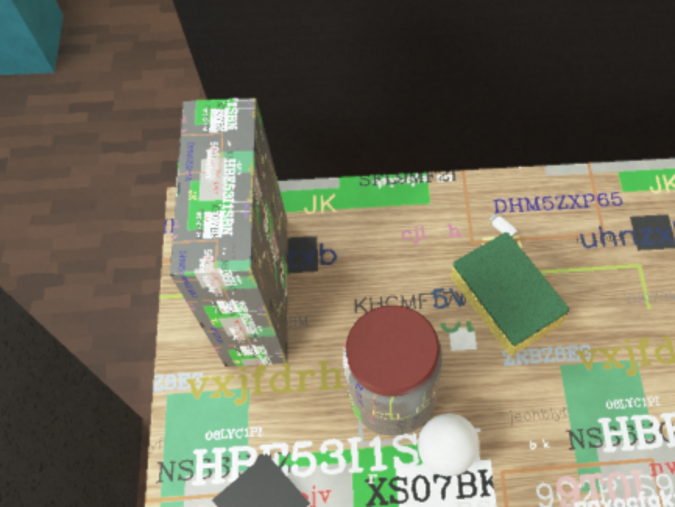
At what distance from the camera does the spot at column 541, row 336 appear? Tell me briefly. 767 mm, roughly.
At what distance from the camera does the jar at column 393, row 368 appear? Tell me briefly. 632 mm, roughly.
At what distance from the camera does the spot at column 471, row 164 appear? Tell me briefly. 1366 mm, roughly.
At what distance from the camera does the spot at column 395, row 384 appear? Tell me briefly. 626 mm, roughly.
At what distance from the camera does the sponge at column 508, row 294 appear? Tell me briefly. 761 mm, roughly.
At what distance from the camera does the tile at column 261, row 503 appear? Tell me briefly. 714 mm, roughly.
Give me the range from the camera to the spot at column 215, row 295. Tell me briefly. Close to 638 mm.
